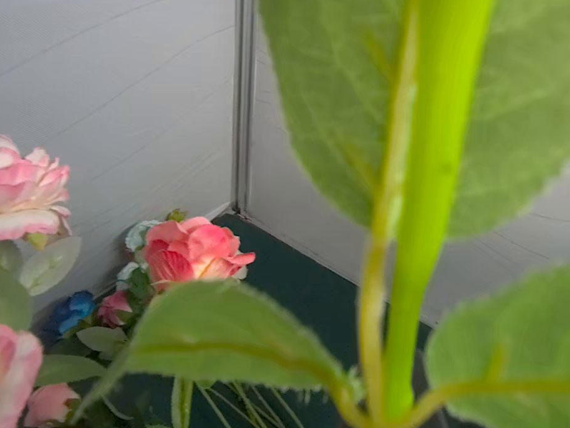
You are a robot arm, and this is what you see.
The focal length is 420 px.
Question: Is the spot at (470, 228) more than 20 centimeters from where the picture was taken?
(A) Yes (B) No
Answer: B

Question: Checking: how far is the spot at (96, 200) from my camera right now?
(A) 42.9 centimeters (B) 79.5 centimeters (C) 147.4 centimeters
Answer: B

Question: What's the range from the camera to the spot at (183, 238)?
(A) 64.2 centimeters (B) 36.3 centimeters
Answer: B

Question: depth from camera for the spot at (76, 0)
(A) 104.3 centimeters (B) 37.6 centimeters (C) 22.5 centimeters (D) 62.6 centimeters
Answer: D

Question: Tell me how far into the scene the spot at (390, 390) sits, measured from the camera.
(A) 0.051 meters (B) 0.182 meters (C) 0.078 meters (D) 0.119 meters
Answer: C

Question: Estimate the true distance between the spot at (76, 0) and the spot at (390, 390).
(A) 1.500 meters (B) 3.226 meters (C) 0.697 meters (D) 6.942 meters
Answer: C

